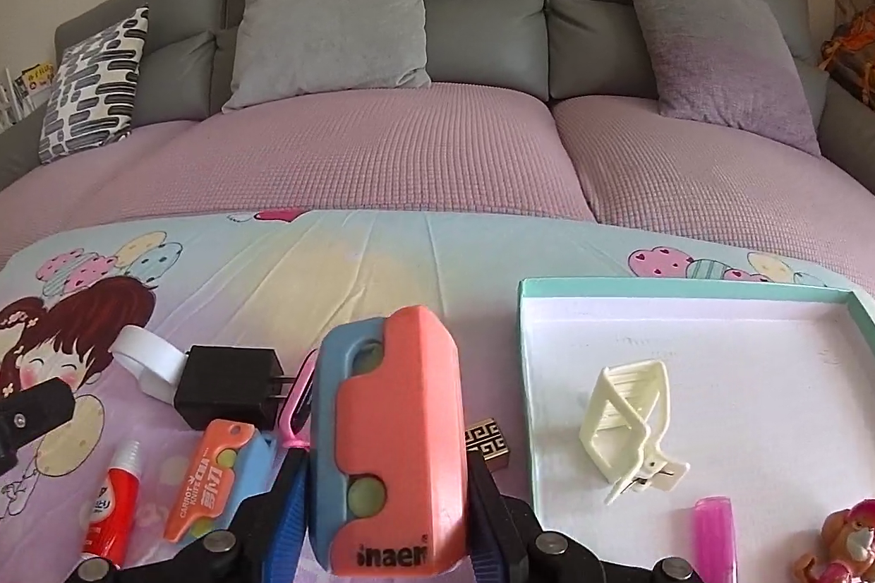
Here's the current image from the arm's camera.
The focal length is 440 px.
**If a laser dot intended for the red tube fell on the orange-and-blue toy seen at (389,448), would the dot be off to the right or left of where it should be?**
right

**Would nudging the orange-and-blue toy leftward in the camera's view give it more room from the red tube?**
no

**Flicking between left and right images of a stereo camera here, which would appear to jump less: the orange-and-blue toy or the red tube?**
the red tube

